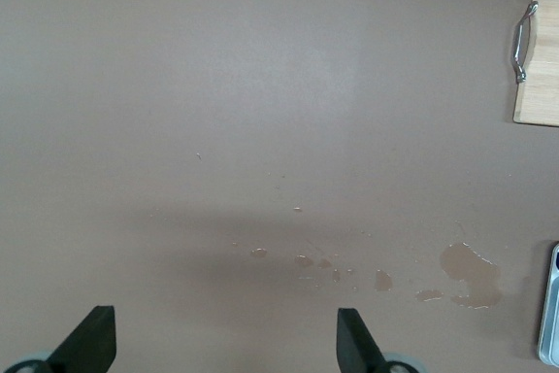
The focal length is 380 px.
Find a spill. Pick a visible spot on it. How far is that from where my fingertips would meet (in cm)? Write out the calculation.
Where the fingertips would meet: pixel (227, 316), depth ~ 16.4 cm
Spill: pixel (460, 262), depth ~ 60.5 cm
Forward = object depth - fingertip depth = 60.5 - 16.4 = 44.1 cm
Right of the fingertips ~ 34.9 cm
Down from the fingertips ~ 8.1 cm
Distance = sqrt(forward**2 + right**2 + down**2) = sqrt(44.1**2 + 34.9**2 + 8.1**2) = 56.8 cm
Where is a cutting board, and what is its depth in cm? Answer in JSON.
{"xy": [538, 91], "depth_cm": 56.6}
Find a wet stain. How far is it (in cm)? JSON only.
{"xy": [426, 295], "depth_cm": 61.3}
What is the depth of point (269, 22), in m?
0.576
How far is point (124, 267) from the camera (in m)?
0.628
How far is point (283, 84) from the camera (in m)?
0.586
